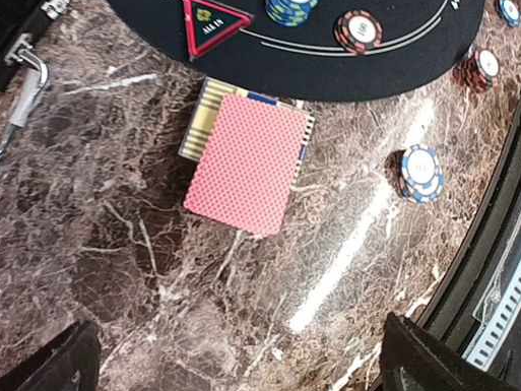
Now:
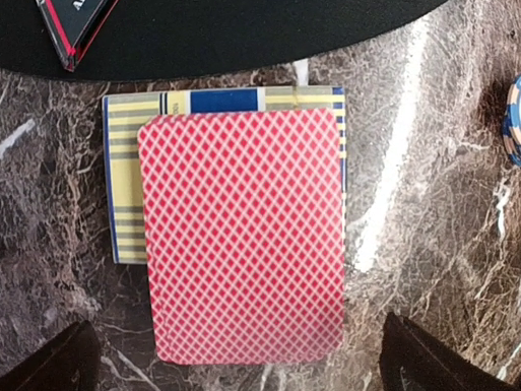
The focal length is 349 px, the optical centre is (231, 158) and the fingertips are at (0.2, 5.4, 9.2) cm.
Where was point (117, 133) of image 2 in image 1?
[207, 95]
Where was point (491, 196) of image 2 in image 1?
[384, 208]
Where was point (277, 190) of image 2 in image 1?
[274, 143]
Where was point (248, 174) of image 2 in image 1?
[263, 130]
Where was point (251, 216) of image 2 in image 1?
[258, 150]
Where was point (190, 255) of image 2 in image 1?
[224, 157]
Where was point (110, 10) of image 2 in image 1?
[220, 41]
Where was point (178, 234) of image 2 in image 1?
[223, 144]
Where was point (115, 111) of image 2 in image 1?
[210, 85]
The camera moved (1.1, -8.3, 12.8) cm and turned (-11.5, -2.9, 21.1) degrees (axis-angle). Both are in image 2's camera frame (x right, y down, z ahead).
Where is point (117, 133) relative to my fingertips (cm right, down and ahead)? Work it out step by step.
Same point in image 1: (207, 95)
Lens distortion: small
Without the rotation = (207, 95) rotated by (11.5, 2.9, -21.1) degrees = (188, 32)
Disparity in y = 32 − 133 = -101 px
Pixels from centre = 32 − 158 = -126 px
Depth = (focal length × move down − pixels from centre × move ahead) / disparity = (349 × (-8.3) − (-126) × 12.8) / (-101) = (-2896.7 − (-1612.8)) / (-101) = -1283.9 / (-101) = 12.7 cm
Right of the camera ≈ -4.4 cm
Down from the camera ≈ -1.0 cm
From the fingertips = (right, down, depth) − fingertips = (-4.4, -1.0, 12.7) − (0.2, 5.4, 9.2) = (-4.6, -6.4, 3.5) cm
If I closed now, would that point be between the fingertips? no
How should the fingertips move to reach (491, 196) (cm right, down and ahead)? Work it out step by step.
Same point in image 1: (384, 208)
Lens distortion: too large to triangulate
Estimated depth ≈ 14.0 cm
Right of the camera ≈ 12.9 cm
Down from the camera ≈ 1.9 cm
From the fingertips = (right, down, depth) − fingertips = (12.9, 1.9, 14.0) − (0.2, 5.4, 9.2) = (12.7, -3.5, 4.8) cm
If I closed now, would that point be between the fingertips? no
